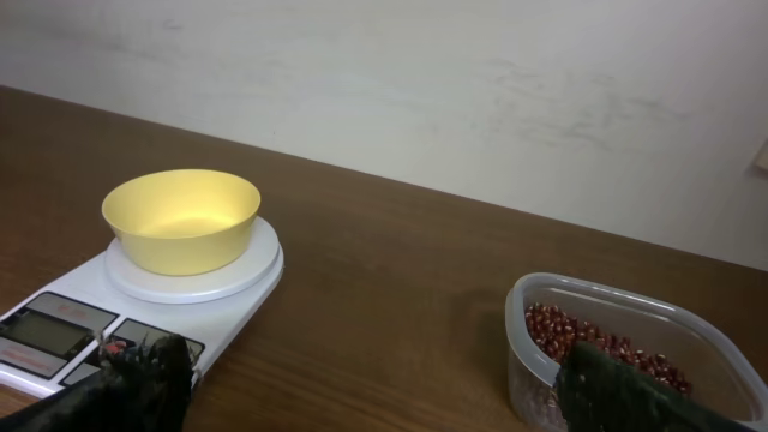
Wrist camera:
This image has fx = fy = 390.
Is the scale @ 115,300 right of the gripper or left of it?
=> left
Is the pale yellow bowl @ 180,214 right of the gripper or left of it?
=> left
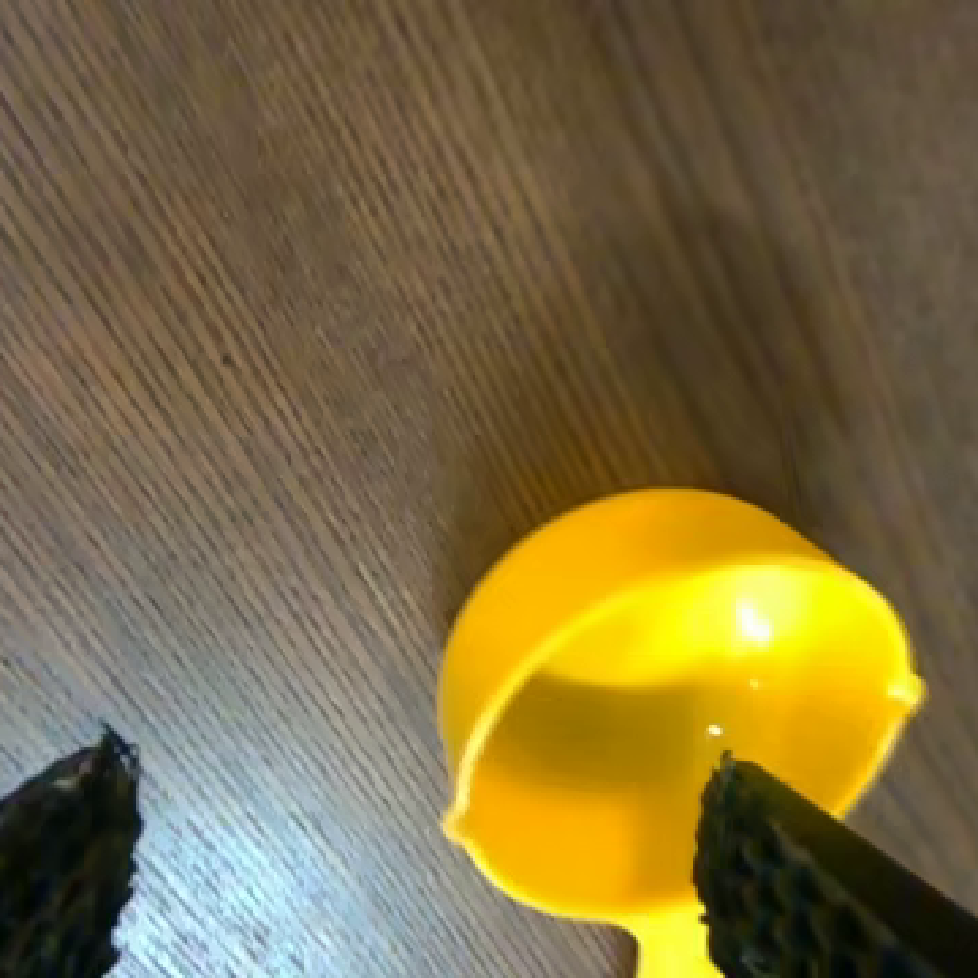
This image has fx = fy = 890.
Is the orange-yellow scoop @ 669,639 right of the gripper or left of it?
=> right
